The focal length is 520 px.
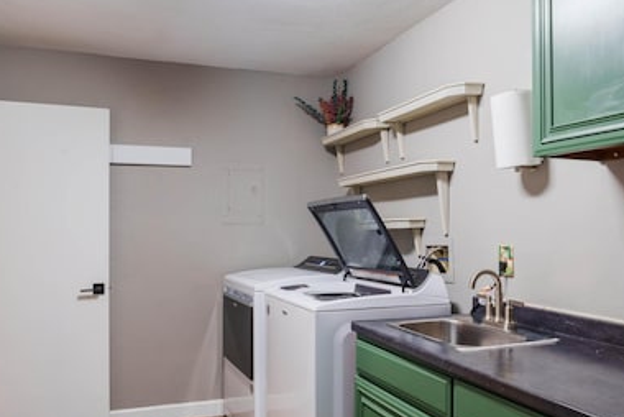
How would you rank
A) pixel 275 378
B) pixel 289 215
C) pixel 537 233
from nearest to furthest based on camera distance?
pixel 537 233 → pixel 275 378 → pixel 289 215

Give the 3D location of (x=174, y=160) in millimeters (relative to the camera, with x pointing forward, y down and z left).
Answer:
(3492, -326, 942)

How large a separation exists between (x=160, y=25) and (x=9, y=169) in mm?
1240

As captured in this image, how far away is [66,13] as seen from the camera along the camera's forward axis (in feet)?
8.93

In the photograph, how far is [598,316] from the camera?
6.12 ft

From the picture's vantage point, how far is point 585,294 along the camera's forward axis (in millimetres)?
1928

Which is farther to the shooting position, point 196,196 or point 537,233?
point 196,196

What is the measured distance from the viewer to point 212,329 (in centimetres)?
355

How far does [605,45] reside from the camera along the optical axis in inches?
58.7

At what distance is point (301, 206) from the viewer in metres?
3.85

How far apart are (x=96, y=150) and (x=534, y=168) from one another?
2483 mm

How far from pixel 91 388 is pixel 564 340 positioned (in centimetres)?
268

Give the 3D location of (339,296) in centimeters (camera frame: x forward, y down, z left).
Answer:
(257, 44, -13)

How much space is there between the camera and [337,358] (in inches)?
86.5

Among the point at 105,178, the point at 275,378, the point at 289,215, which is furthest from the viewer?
the point at 289,215

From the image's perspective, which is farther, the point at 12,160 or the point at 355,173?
the point at 355,173

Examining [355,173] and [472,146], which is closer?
[472,146]

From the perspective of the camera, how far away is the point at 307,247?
3858mm

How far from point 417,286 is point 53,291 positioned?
2.17 meters

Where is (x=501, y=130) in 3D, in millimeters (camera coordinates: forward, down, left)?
(2137, -307, -752)

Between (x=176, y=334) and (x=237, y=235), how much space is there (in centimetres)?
80

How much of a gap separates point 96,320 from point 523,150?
8.50 feet

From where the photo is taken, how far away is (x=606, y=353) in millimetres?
1675
